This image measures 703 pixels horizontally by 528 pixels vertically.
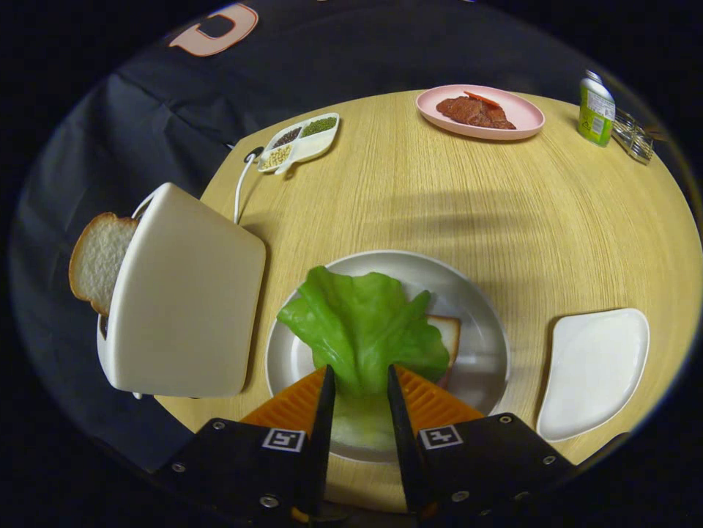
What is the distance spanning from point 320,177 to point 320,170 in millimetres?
21

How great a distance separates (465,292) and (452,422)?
0.122 meters

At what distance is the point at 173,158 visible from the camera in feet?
2.013

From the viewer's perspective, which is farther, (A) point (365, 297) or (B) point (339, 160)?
(B) point (339, 160)

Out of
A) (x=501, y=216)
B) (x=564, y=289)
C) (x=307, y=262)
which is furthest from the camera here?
(x=307, y=262)

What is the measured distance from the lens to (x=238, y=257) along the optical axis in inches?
9.50

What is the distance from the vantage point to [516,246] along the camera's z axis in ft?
0.629

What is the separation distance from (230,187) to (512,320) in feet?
1.798

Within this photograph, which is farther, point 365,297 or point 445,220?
point 445,220

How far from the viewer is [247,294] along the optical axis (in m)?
0.250

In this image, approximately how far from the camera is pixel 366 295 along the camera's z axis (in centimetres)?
16.9

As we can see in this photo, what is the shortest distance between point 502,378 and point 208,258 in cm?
27.8

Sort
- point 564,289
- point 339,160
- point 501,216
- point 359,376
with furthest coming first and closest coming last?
point 339,160 > point 501,216 > point 564,289 > point 359,376

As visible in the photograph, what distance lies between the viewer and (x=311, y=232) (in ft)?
0.958

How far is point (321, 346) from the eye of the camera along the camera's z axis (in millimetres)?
147

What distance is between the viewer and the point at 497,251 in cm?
19.8

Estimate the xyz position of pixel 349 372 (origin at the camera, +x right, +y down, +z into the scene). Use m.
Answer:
(-0.002, 0.076, 0.134)

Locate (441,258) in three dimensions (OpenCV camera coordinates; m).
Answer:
(0.085, -0.007, 0.218)

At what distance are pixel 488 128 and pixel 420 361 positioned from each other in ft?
1.017

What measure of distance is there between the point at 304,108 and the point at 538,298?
0.809 metres

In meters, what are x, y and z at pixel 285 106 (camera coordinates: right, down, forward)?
(-0.219, -0.594, 0.607)

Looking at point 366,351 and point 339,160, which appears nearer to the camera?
point 366,351

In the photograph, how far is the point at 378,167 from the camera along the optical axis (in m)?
0.301
